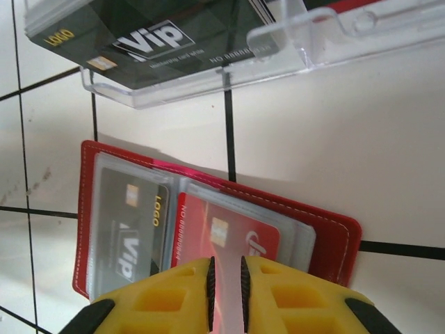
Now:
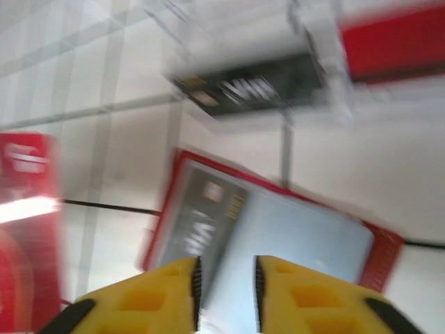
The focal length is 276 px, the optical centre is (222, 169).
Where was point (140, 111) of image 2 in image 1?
[54, 90]
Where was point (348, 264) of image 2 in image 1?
hidden
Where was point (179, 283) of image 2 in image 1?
on the gripper
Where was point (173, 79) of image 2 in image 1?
[35, 40]
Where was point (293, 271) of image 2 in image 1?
on the gripper
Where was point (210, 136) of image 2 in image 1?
[134, 113]
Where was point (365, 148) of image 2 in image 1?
[336, 109]
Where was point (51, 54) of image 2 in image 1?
out of view
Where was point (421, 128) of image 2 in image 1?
[421, 66]
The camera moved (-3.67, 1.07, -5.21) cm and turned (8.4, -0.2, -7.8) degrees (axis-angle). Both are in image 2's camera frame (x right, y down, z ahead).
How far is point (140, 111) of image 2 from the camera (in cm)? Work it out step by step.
Same point in image 1: (54, 90)
Lens distortion: small
Corrected for the turn = (54, 90) rotated by (-8.4, 0.2, 7.8) degrees = (70, 111)
Shift in x = 70 − 140 = -70 px
Pixels from centre = 70 − 222 = -152 px
Depth = (focal length × move right − pixels from centre × move ahead) ÷ shift = (276 × (-3.67) − (-152) × (-5.21)) ÷ (-70) = (-1012.92 − 791.92) ÷ (-70) = -1804.84 ÷ (-70) = 25.8 cm
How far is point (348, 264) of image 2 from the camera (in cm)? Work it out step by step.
Same point in image 1: hidden, so can't triangulate
Estimated depth ≈ 13.8 cm
